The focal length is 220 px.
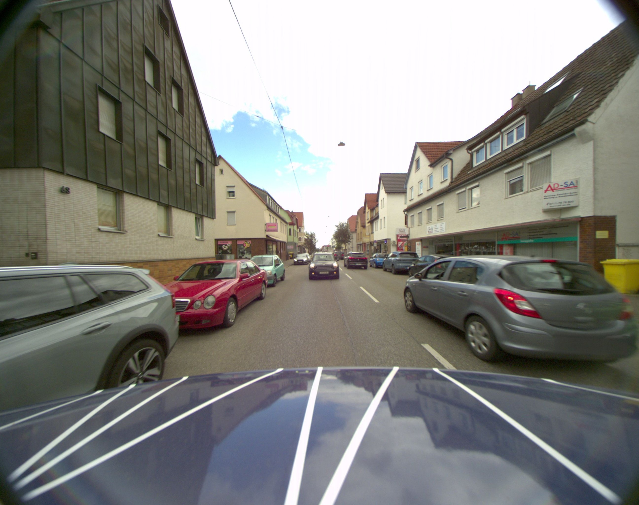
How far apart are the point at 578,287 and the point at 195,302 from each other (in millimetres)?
5334

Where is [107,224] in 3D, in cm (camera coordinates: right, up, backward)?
(-661, 94, -694)

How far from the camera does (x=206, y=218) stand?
488 inches

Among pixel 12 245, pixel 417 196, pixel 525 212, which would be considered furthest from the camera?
pixel 417 196

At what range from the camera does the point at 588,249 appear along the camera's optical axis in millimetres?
7887

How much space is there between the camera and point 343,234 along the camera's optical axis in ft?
179

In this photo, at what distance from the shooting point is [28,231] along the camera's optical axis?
5.12 meters

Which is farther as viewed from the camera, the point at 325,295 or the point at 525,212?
the point at 525,212

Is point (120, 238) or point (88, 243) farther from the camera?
point (120, 238)

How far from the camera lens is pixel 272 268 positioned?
10786mm

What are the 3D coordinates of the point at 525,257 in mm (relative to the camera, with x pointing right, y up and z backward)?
(9887, -129, -10809)

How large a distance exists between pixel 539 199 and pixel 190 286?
1347 centimetres

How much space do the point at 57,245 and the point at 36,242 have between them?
1.10 ft

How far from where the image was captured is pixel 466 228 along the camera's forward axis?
47.6ft

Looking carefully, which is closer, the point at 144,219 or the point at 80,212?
the point at 80,212

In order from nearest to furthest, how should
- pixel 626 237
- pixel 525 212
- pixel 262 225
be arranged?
1. pixel 626 237
2. pixel 525 212
3. pixel 262 225

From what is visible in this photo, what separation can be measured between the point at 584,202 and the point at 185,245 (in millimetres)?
15935

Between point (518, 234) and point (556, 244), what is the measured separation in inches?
60.3

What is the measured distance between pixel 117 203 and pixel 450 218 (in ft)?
60.5

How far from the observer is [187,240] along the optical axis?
34.9 feet

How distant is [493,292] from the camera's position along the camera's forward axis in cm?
301

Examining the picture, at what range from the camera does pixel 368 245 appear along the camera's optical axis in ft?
157

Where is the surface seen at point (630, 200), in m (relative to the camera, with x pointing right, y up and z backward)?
(10.56, 1.84, -7.64)
